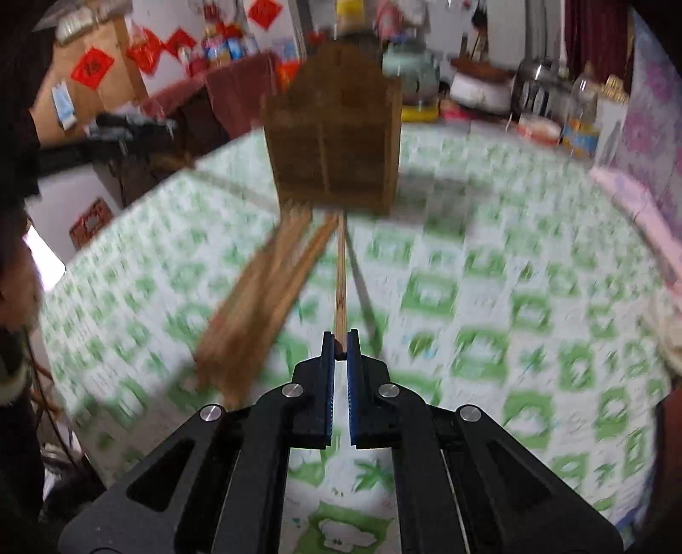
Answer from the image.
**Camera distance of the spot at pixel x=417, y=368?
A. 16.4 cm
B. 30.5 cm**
A

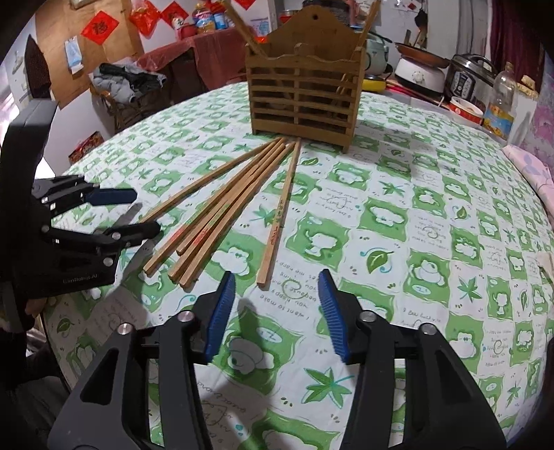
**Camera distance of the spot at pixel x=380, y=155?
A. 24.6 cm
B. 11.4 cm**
A

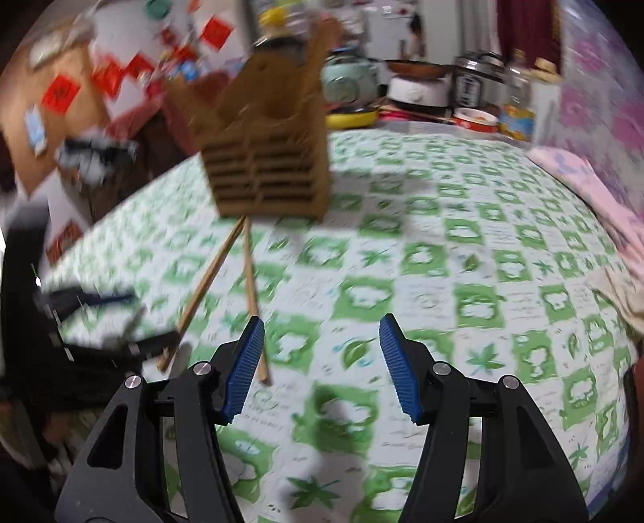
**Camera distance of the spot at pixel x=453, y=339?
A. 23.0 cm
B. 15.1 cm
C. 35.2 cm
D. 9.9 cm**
B

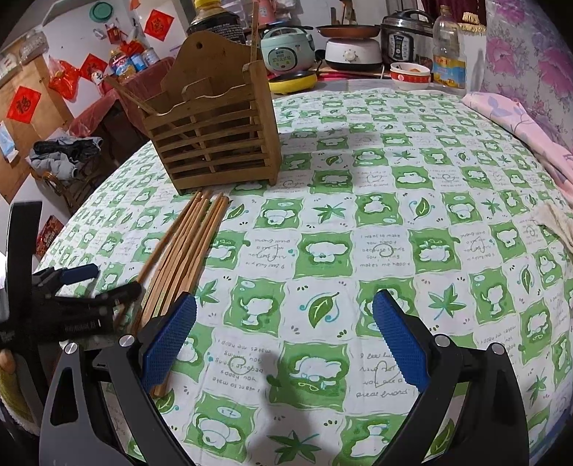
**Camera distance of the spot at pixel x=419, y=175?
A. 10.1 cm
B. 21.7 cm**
B

